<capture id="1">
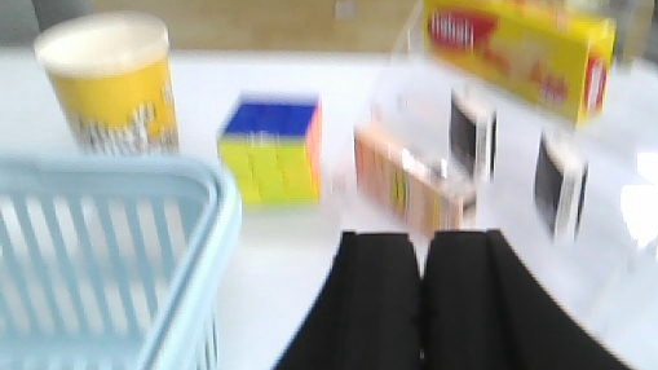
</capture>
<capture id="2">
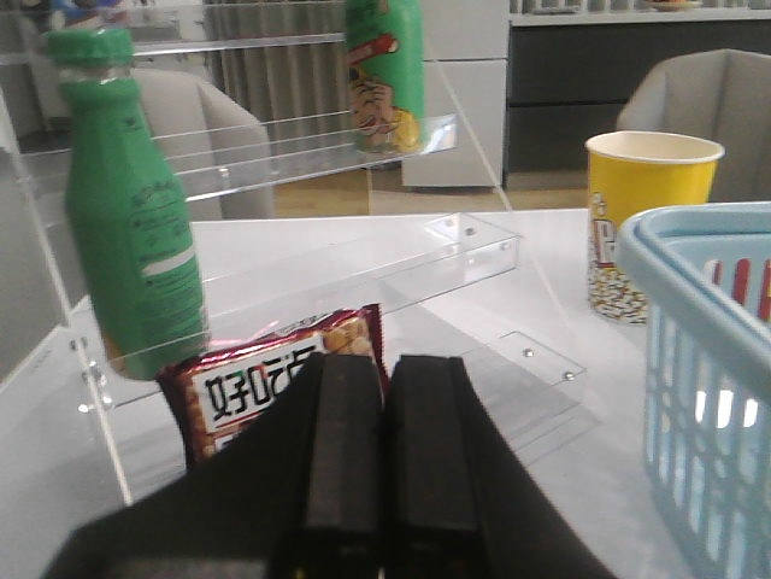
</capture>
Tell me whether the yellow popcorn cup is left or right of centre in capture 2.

right

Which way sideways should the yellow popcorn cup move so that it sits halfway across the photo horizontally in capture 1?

right

